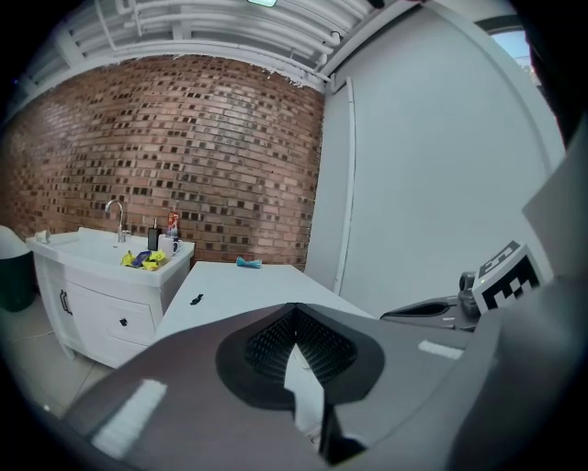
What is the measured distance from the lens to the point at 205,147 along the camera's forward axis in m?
0.743

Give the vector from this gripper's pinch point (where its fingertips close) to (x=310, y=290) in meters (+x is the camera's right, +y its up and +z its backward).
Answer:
(0.064, -0.189, -0.467)

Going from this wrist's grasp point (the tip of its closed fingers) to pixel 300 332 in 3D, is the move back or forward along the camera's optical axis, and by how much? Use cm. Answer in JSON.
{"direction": "back", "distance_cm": 2.0}

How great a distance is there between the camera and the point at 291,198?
1.035 m

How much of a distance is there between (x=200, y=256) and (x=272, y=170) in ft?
2.531

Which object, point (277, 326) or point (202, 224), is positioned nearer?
point (277, 326)

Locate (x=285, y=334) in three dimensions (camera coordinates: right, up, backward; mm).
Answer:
(-6, -68, -82)

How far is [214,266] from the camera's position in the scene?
0.659m

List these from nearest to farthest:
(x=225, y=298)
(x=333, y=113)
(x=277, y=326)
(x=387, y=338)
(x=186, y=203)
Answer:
1. (x=387, y=338)
2. (x=277, y=326)
3. (x=225, y=298)
4. (x=186, y=203)
5. (x=333, y=113)

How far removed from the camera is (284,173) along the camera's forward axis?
992mm

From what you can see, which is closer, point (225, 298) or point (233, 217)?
point (225, 298)

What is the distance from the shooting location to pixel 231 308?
355 millimetres

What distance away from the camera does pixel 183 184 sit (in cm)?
71.6

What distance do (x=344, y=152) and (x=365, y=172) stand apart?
27.0cm

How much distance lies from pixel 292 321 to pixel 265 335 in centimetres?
3.6

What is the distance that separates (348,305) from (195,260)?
0.913 meters

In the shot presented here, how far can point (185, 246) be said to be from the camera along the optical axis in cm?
72.3

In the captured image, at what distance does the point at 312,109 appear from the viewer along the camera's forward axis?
1.040m

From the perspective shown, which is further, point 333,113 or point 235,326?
point 333,113

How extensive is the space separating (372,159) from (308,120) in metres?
0.784

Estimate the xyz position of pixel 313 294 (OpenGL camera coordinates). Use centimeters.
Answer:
(8.2, -24.6, -53.5)

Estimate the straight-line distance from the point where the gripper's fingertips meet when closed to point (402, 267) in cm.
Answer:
58.4

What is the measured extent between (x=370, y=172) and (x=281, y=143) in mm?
698

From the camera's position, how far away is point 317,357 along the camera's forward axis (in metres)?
0.070

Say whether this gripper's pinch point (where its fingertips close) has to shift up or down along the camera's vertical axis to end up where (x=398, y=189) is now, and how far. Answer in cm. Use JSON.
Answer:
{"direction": "up", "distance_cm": 25.5}

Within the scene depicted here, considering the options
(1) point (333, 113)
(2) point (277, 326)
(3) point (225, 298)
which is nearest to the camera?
(2) point (277, 326)

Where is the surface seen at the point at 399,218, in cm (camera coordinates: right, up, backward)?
(45.9, 7.0, -51.7)
